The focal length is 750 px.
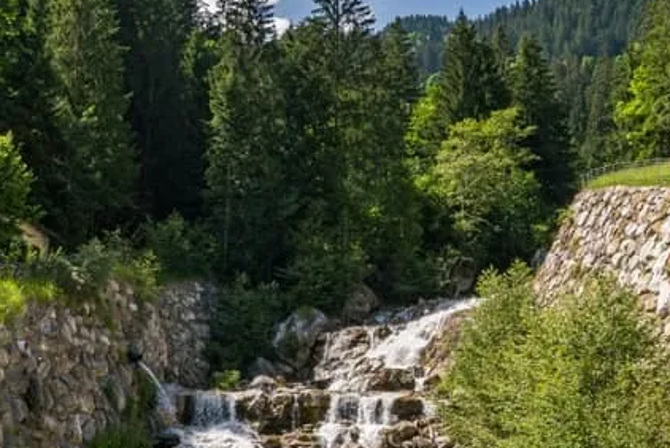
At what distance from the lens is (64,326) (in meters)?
17.6

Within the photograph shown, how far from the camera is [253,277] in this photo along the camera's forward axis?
32.7 metres

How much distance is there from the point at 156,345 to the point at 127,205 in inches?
440

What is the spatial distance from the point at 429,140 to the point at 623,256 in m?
27.9

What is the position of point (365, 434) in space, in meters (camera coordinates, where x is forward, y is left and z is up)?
(19.79, -0.76, -5.66)

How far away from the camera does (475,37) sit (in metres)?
48.6

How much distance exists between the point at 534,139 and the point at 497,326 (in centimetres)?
2886

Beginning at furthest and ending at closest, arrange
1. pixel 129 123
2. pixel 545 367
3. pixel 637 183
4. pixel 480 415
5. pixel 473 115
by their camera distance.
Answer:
1. pixel 473 115
2. pixel 129 123
3. pixel 637 183
4. pixel 480 415
5. pixel 545 367

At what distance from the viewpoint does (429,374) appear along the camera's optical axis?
24.2 meters

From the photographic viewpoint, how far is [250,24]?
3984 centimetres

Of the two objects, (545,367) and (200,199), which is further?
(200,199)

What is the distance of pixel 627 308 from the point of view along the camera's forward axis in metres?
14.4

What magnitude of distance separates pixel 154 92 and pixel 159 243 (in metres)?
13.1

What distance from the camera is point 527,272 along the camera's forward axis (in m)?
22.3

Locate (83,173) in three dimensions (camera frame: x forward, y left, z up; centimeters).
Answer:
(3013, 1051, 204)

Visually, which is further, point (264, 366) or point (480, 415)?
point (264, 366)

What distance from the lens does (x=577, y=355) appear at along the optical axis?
1329 cm

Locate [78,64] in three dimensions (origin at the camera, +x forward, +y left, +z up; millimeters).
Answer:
(31873, 11229, 6876)

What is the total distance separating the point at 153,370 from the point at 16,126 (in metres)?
13.2

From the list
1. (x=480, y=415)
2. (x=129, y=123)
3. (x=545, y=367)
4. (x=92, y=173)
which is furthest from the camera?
(x=129, y=123)

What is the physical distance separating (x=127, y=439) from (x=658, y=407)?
12.6 m

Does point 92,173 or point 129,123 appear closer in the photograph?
point 92,173

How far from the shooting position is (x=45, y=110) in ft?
99.8
